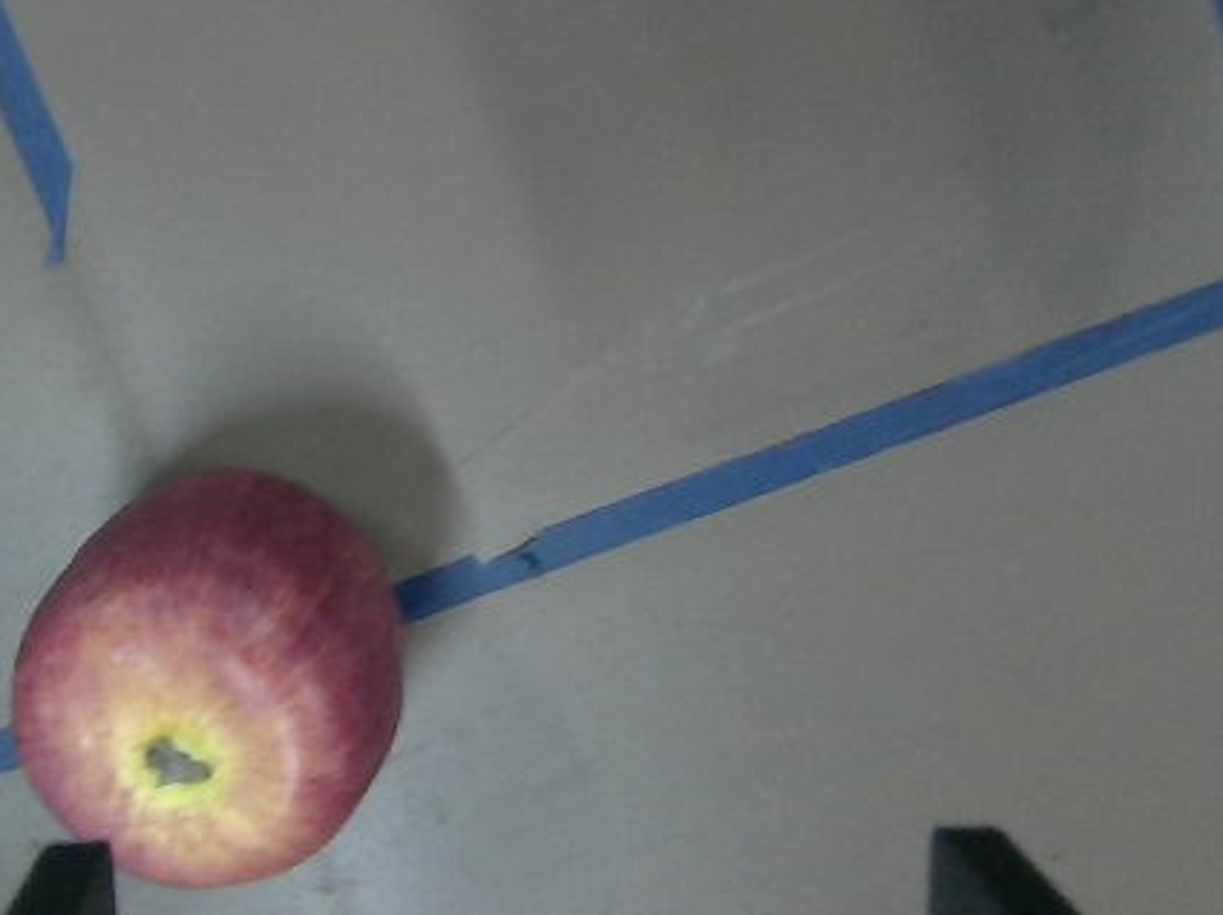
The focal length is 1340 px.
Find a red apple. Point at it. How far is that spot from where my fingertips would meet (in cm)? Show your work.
Where the fingertips would meet: pixel (512, 864), depth ≈ 16.0 cm
Red apple: pixel (208, 677), depth ≈ 23.9 cm
Forward = object depth - fingertip depth = 23.9 - 16.0 = 7.9 cm
Right of the fingertips ≈ -4.9 cm
Down from the fingertips ≈ -0.5 cm
Straight-line distance = √(forward² + right² + down²) = √(7.9² + (-4.9)² + (-0.5)²) = 9.3 cm
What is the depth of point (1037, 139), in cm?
27.7
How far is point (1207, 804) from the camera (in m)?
0.299
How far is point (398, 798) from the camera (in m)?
0.310
